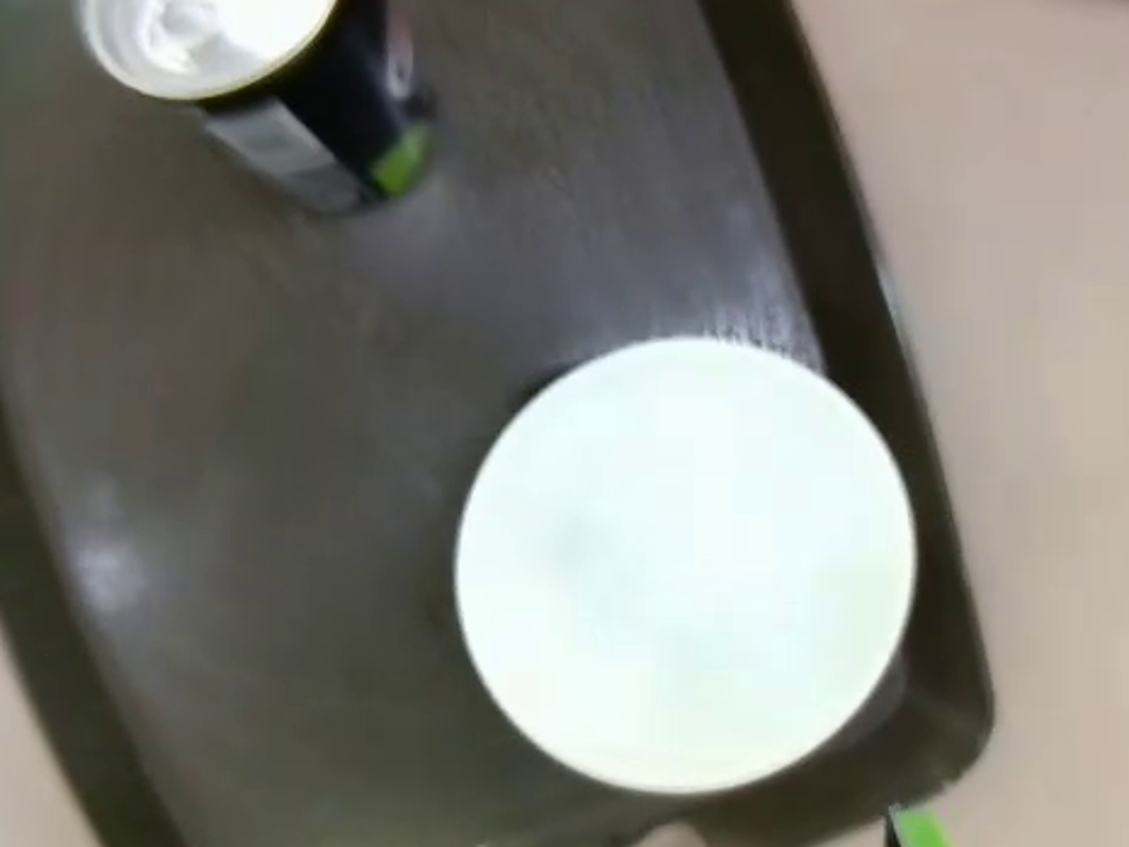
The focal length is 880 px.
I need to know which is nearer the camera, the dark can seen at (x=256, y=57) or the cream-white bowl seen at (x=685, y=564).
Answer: the dark can
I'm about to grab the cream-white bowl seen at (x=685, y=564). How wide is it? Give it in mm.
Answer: about 113 mm
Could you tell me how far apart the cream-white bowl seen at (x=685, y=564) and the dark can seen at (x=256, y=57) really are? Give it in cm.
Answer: about 14.3 cm
